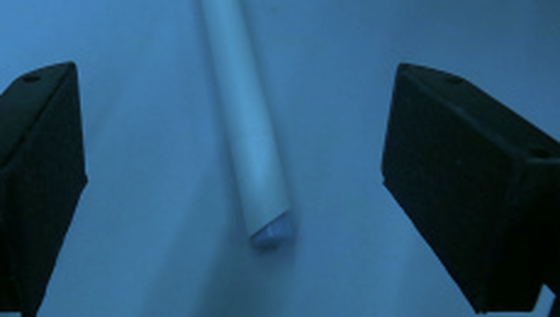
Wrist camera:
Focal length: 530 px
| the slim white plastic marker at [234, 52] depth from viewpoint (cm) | 16 |
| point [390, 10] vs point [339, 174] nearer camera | point [339, 174] |
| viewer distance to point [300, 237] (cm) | 15 |
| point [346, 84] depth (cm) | 17 |
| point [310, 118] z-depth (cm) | 16 |
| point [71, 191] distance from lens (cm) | 9 |
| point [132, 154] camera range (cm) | 15 |
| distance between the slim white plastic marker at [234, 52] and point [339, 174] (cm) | 5 |
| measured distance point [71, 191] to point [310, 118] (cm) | 9 |
